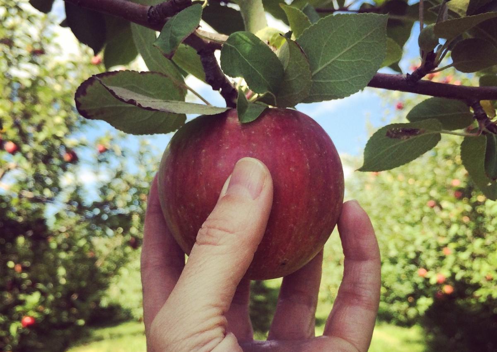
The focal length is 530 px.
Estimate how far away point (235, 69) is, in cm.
21.1
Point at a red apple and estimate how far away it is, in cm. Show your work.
Position in the image: (288, 171)
Edges: (163, 156), (340, 205)
Size in the image = √((340 − 163)² + (205 − 156)²) = 184 px
True size ≈ 7.6 cm
Depth = focal length × true size / size in the image = 530 × 7.6 / 184 = 21.9 cm
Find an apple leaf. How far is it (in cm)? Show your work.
Position in the image: (126, 111)
Edges: (76, 94), (185, 116)
Size in the image = √((185 − 76)² + (116 − 94)²) = 111 px
True size ≈ 4.8 cm
Depth = focal length × true size / size in the image = 530 × 4.8 / 111 = 22.9 cm
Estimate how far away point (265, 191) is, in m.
0.209
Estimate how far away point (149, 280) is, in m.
0.306
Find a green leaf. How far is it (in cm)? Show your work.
Position in the image: (159, 101)
Edges: (100, 83), (228, 108)
Size in the image = √((228 − 100)² + (108 − 83)²) = 130 px
True size ≈ 4.9 cm
Depth = focal length × true size / size in the image = 530 × 4.9 / 130 = 20.0 cm
